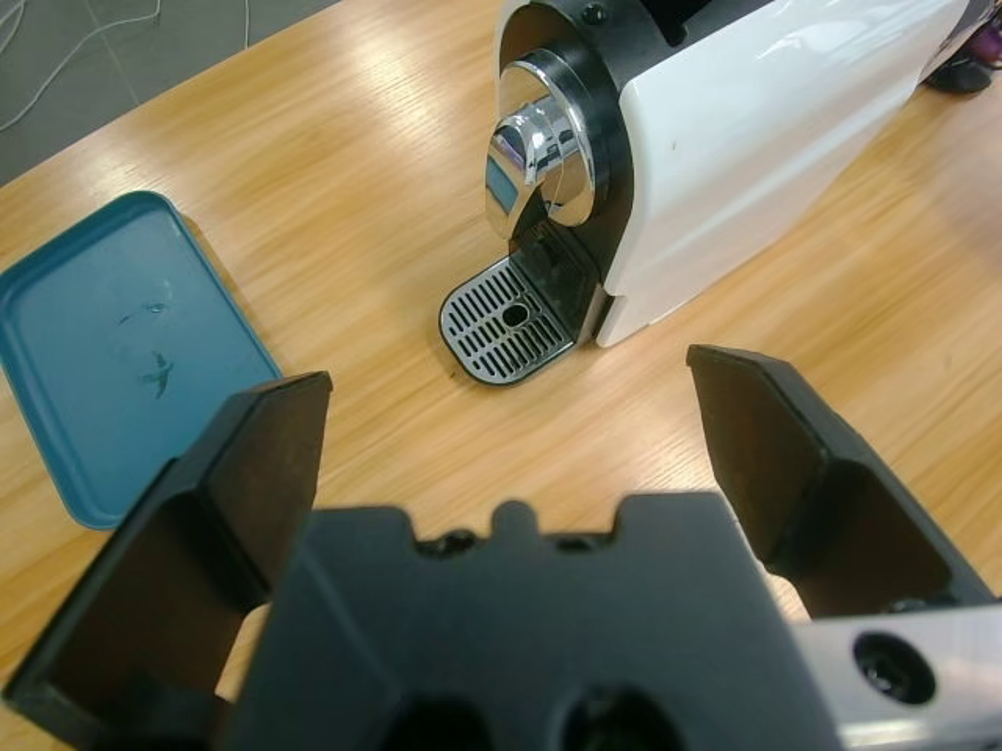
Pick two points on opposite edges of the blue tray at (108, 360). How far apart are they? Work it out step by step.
True span ≈ 17.0 cm
Edge pixels: (25, 420), (226, 291)
Span in the image = √((226 - 25)² + (420 - 291)²) = 239 px
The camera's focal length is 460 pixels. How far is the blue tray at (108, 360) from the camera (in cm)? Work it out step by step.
Depth = focal length · true span / span in the image = 460 · 17.0 / 239 = 32.7 cm
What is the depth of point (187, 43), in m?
1.302
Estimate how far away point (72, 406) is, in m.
0.339
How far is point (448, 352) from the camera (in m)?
0.351
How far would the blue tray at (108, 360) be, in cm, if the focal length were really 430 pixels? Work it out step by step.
Depth = focal length · true span / span in the image = 430 · 17.0 / 239 = 30.6 cm
